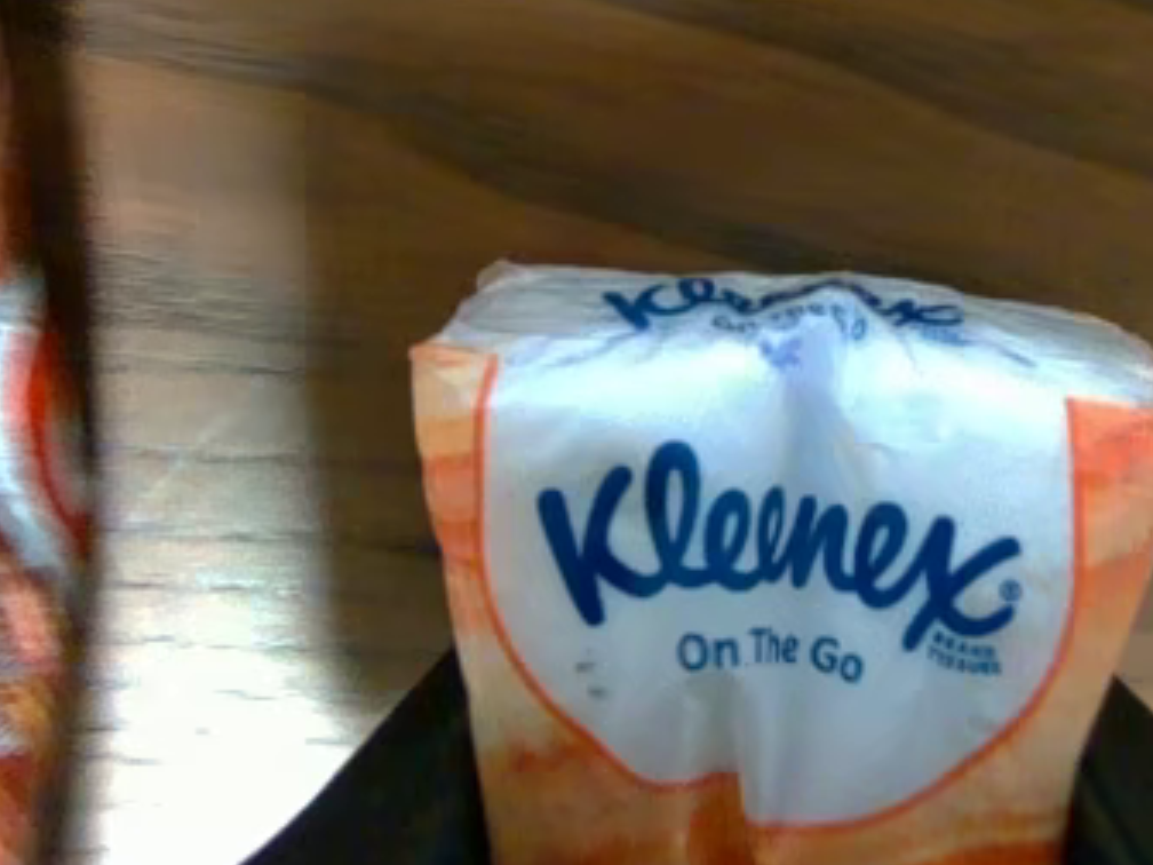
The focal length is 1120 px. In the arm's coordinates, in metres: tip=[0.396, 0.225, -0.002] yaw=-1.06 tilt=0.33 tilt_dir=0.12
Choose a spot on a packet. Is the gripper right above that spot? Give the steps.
Packet: at (808, 492)
Spot straight below the gripper: (732, 696)
Offset right in the image ≈ 0.001 m
Offset up in the image ≈ 0.027 m
Image right, in the arm's axes = (cos(yaw), sin(yaw)) = (cos(-1.06), sin(-1.06)) = (0.489, -0.872)
Image up, in the arm's axes = (-sin(yaw), cos(yaw)) = (0.872, 0.489)
Move = offset right · image right + offset up · image up = 0.001 · (0.489, -0.872) + 0.027 · (0.872, 0.489) = (0.024, 0.012) m
Target = tip + move = (0.396, 0.225) + (0.024, 0.012) = (0.420, 0.237) m
Length of the move = √(0.024² + 0.012²) = 0.027 m
Lined up (within 0.02 m)? 0.027 ≥ 0.02, so no
